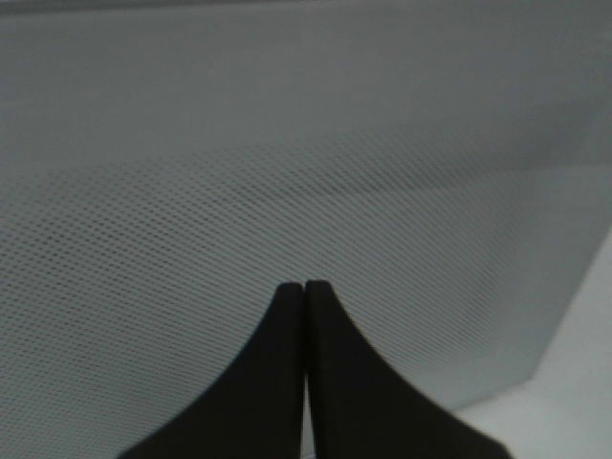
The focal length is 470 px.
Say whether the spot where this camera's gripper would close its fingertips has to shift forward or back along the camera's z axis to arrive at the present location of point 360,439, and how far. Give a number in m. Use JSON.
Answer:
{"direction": "back", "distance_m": 0.062}

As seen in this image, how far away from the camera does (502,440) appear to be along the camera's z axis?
285 millimetres

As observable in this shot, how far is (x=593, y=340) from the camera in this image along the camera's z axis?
0.348 meters

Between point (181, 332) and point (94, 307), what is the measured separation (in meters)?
0.039

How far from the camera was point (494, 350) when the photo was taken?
0.328 meters

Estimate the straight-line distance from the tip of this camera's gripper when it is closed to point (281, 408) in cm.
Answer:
5.3

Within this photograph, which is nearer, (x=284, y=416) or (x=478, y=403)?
(x=284, y=416)

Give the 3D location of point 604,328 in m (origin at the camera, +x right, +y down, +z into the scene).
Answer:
(0.226, 0.090, 0.358)

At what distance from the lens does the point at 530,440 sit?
11.23 inches

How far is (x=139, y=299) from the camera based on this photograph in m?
0.190

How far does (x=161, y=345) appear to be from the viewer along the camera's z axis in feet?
0.671

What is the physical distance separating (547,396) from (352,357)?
288 mm

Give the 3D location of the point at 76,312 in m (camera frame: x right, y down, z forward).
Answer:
(-0.086, 0.039, 0.180)

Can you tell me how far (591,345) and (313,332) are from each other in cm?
33.3

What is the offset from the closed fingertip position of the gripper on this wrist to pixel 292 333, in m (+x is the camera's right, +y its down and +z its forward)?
(-0.002, -0.007, -0.029)

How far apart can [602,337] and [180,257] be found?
32.3cm

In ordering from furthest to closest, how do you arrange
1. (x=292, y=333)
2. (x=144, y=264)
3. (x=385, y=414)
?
(x=144, y=264) > (x=292, y=333) > (x=385, y=414)

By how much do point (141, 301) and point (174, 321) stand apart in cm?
1.9

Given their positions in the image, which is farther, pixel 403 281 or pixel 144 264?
pixel 403 281

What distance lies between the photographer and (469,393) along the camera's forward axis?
0.311 m

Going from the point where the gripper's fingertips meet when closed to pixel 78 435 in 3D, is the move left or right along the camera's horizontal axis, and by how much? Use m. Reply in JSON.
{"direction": "left", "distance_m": 0.098}

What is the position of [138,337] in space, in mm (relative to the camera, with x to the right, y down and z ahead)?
(-69, 53, 197)

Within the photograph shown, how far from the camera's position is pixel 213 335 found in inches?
8.49

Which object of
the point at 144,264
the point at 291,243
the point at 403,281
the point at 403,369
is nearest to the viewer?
the point at 144,264

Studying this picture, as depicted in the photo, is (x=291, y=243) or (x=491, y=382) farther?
(x=491, y=382)

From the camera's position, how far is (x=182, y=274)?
0.635 feet
